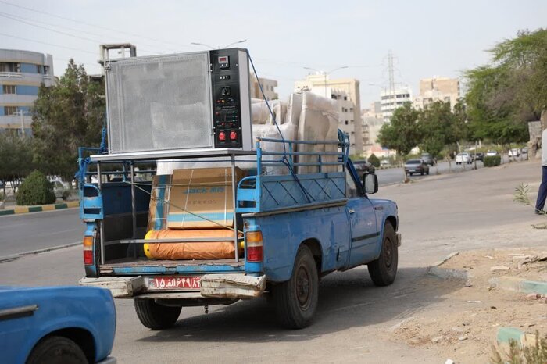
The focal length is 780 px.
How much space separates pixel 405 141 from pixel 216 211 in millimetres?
49060

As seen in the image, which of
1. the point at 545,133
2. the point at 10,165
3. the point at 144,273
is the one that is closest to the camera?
the point at 144,273

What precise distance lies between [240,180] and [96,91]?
128ft

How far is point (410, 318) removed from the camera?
805cm

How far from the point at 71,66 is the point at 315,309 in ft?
131

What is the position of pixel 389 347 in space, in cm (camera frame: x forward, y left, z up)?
(692, -103, -148)

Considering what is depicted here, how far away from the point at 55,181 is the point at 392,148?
25.2 meters

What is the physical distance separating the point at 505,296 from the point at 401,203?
18998 millimetres

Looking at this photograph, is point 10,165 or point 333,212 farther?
point 10,165

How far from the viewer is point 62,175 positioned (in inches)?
2299

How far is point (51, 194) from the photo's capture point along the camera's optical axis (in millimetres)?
39781

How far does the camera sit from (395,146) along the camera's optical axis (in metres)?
56.5

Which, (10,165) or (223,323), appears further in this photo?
(10,165)

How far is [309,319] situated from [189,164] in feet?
7.31

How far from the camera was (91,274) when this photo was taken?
314 inches

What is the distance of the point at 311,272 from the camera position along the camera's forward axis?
325 inches

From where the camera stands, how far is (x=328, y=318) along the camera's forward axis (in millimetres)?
8617

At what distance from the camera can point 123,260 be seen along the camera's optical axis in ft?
28.0

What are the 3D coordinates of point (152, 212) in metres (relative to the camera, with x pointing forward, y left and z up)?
(8.37, 1.30, -0.32)

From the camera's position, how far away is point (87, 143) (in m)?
45.8

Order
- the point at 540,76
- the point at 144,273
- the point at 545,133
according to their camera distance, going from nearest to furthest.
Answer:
the point at 144,273, the point at 545,133, the point at 540,76

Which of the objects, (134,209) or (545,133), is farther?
(545,133)

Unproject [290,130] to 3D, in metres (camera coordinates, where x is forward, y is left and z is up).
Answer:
(8.80, -0.19, 0.59)
